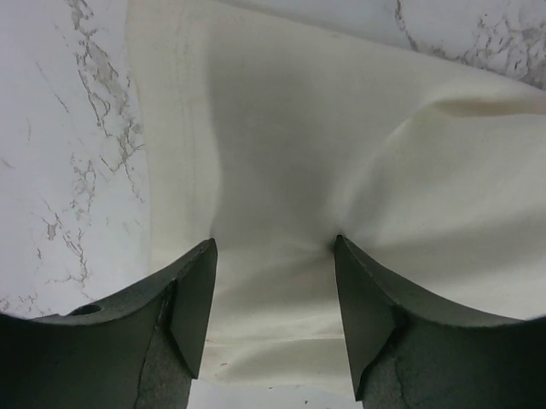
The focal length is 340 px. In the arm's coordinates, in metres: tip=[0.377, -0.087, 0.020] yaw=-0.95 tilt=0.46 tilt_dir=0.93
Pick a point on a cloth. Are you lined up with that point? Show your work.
Cloth: at (294, 135)
Where the gripper would land: (275, 243)
Error right in the image: about 0.007 m
Error up in the image: about 0.050 m
Image right, in the arm's axes = (cos(yaw), sin(yaw)) = (cos(-0.95), sin(-0.95)) = (0.582, -0.813)
Image up, in the arm's axes = (-sin(yaw), cos(yaw)) = (0.813, 0.582)
Move = error right * image right + error up * image up = 0.007 * (0.582, -0.813) + 0.050 * (0.813, 0.582) = (0.045, 0.023) m
New position = tip + move = (0.377, -0.087) + (0.045, 0.023) = (0.422, -0.064) m
Length of the move = sqrt(0.045^2 + 0.023^2) = 0.051 m
Lined up (within 0.02 m)? 0.051 >= 0.02, so no
